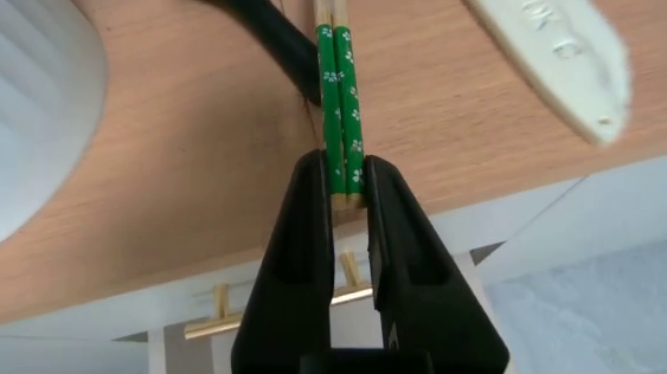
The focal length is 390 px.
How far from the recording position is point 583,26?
0.18m

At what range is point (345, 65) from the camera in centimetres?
15.0

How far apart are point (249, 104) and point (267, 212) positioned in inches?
2.33

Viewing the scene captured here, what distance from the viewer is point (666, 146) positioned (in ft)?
0.53

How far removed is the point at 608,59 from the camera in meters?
0.18

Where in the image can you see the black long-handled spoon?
(241,12)

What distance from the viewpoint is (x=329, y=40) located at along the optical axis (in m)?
0.15

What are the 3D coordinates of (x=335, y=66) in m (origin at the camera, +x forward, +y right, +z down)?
(0.151, 0.001, -0.047)

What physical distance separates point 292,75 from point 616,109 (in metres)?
0.14

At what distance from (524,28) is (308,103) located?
109mm

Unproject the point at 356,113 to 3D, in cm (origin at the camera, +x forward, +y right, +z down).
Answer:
(14.3, 0.8, -2.7)

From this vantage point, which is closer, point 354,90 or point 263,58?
point 354,90

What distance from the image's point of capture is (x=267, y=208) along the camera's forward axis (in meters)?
0.17

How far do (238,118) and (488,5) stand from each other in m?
0.14

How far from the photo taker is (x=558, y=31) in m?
0.18

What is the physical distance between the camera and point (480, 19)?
199 millimetres
